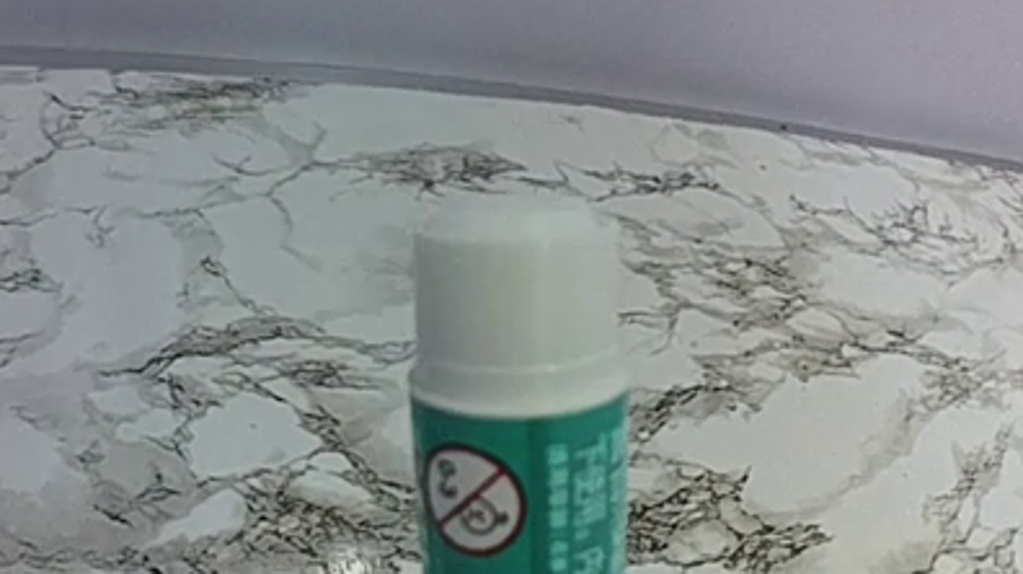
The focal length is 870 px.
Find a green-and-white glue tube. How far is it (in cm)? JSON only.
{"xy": [520, 378], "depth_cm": 7.0}
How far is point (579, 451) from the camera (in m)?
0.071
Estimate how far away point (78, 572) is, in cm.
29.9
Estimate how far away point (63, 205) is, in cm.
40.6
